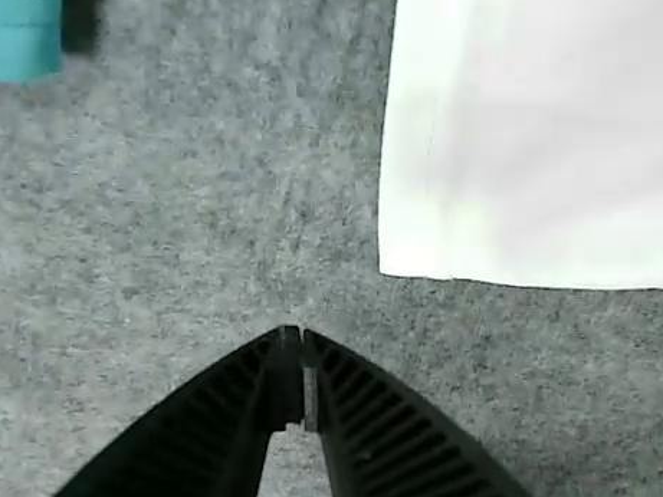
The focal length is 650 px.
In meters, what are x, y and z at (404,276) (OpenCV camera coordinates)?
(0.022, 0.008, 0.192)

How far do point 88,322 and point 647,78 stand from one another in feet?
0.56

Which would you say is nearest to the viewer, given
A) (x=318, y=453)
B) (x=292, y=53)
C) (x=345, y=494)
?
(x=345, y=494)

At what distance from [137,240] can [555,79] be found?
0.397ft

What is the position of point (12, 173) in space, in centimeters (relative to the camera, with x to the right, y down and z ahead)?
(-8.7, -2.0, 17.7)

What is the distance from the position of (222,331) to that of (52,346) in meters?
0.05

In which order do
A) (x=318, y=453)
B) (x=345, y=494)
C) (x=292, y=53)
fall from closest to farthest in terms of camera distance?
(x=345, y=494)
(x=292, y=53)
(x=318, y=453)

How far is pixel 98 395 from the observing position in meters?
0.21

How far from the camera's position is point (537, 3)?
157mm

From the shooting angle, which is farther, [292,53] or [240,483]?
[292,53]

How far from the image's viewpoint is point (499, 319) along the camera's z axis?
199 mm

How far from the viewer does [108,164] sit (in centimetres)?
17.6

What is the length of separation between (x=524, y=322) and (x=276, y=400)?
0.345ft

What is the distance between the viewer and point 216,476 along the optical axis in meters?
0.09

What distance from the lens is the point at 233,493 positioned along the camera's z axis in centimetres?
9.2

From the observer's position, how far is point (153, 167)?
0.18 meters

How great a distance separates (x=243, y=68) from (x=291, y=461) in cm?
13.4

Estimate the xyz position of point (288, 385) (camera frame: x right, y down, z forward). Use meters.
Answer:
(-0.008, 0.025, 0.121)

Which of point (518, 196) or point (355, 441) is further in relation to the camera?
point (518, 196)

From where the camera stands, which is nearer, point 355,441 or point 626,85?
point 355,441

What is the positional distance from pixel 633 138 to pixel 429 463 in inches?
4.66

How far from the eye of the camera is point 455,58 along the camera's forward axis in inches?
6.40

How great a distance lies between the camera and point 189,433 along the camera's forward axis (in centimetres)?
9.9
